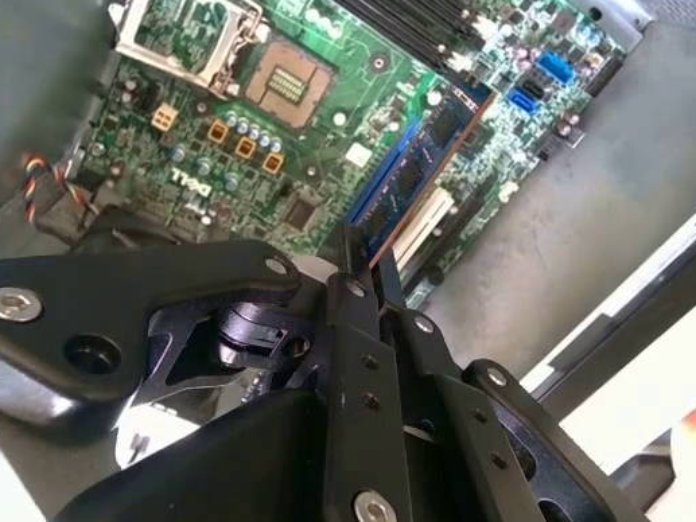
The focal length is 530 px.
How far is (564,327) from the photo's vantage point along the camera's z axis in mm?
260

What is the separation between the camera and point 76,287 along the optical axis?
78mm

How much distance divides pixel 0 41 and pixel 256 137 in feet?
0.518

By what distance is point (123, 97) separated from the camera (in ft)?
0.979

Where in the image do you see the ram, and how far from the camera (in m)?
[424,156], 0.145 m

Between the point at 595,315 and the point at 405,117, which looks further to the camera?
the point at 405,117

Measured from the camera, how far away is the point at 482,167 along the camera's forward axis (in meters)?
0.340

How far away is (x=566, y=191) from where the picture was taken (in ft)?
1.012

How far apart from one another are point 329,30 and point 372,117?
0.055 m

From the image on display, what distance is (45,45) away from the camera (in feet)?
0.696

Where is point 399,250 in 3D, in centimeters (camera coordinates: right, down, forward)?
(3.3, -0.6, 35.0)

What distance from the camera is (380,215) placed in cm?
15.5

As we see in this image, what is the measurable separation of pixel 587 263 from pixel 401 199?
0.524 feet

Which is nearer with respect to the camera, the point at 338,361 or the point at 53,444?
the point at 53,444

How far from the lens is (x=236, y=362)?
11.0cm

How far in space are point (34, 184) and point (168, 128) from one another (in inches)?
3.27

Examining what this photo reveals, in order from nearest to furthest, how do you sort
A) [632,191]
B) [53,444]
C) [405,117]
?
[53,444], [632,191], [405,117]

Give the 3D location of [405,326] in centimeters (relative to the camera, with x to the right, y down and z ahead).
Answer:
(1.3, 1.5, 12.3)
